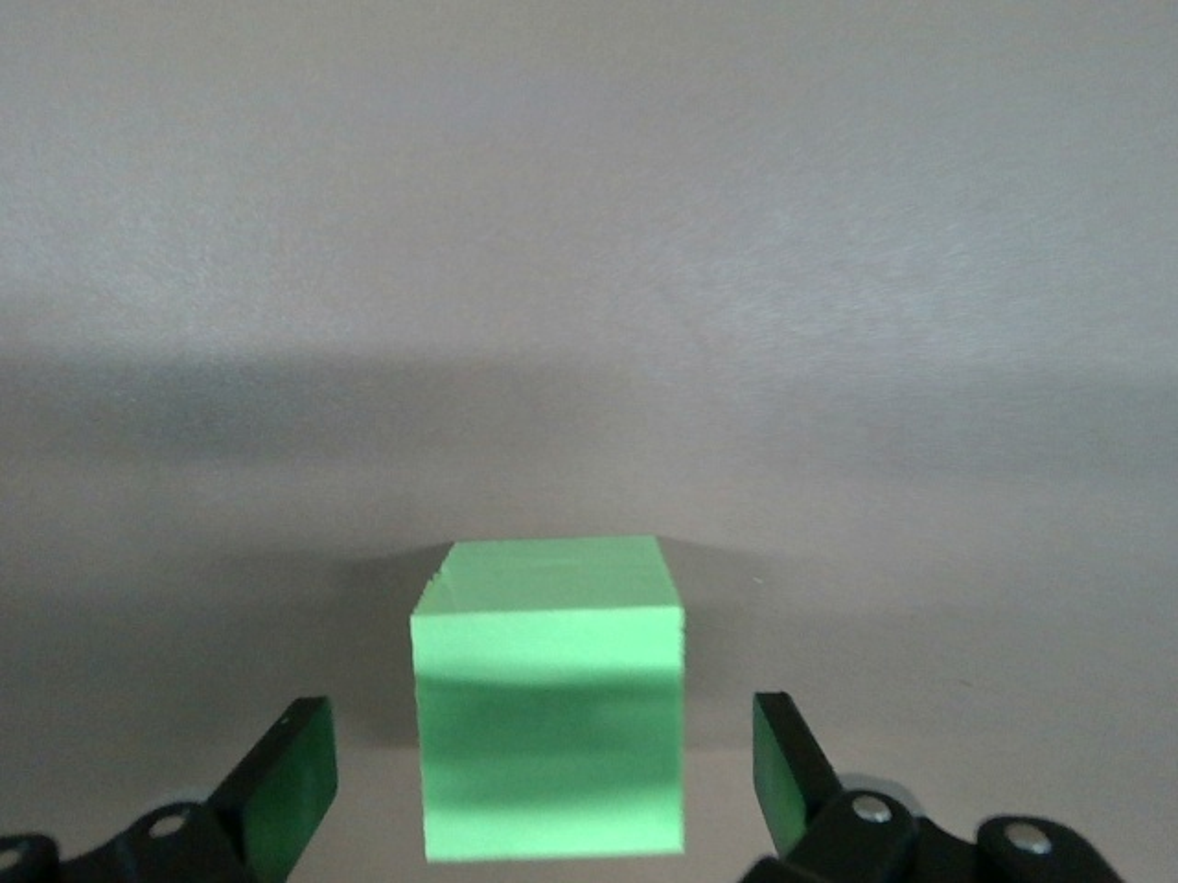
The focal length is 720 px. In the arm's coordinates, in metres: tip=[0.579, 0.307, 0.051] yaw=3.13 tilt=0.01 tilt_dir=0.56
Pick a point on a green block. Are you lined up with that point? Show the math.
Green block: pixel (545, 716)
Where the gripper would land: (546, 703)
Offset right in the image: about 0.000 m
Offset up in the image: about 0.000 m
Image right, in the arm's axes = (cos(yaw), sin(yaw)) = (cos(3.13), sin(3.13)) = (-1.000, 0.012)
Image up, in the arm's axes = (-sin(yaw), cos(yaw)) = (-0.012, -1.000)
Move = offset right * image right + offset up * image up = 0.000 * (-1.000, 0.012) + 0.000 * (-0.012, -1.000) = (0.000, 0.000) m
Target = tip + move = (0.579, 0.307) + (0.000, 0.000) = (0.579, 0.307) m
Distance to move = sqrt(0.000^2 + 0.000^2) = 0.000 m
Lined up (within 0.02 m)? 0.000 < 0.02, so yes
